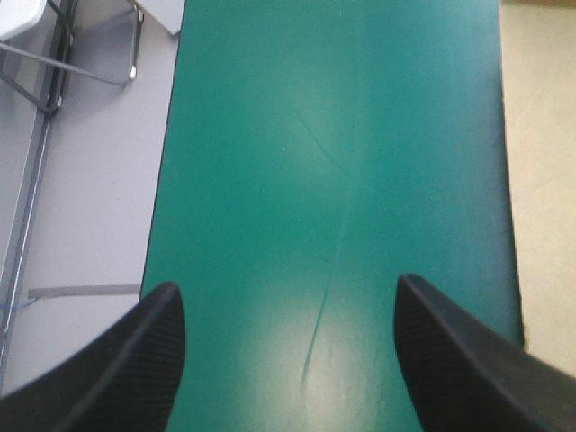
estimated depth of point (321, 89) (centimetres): 36.6
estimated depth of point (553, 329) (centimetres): 24.8
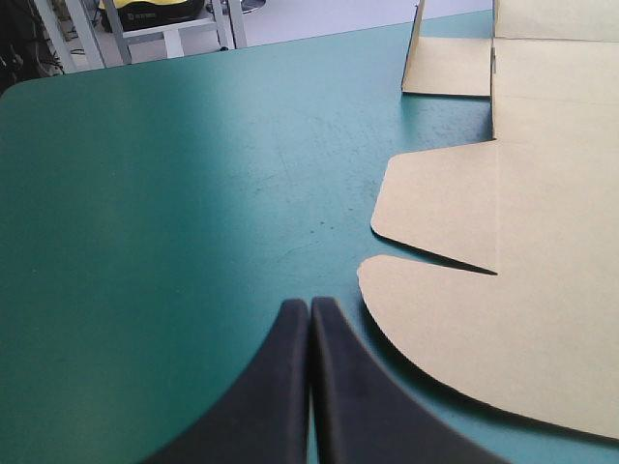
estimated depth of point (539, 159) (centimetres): 45.6
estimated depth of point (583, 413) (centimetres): 27.0
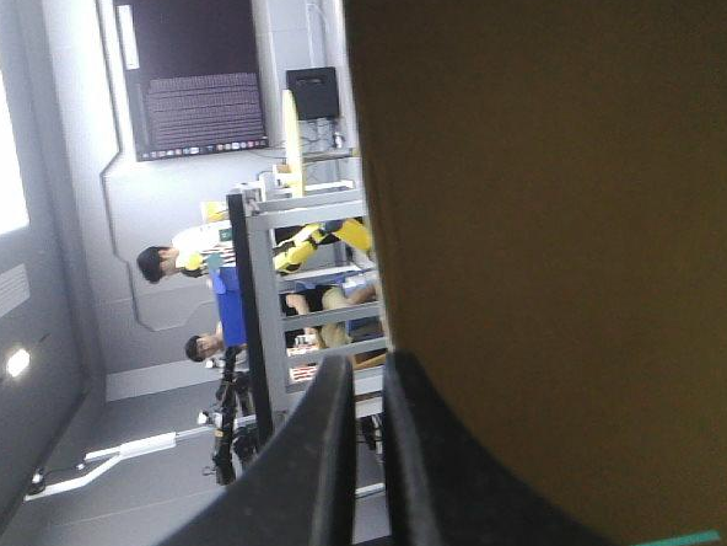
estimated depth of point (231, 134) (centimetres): 513.3
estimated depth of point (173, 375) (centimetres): 522.9
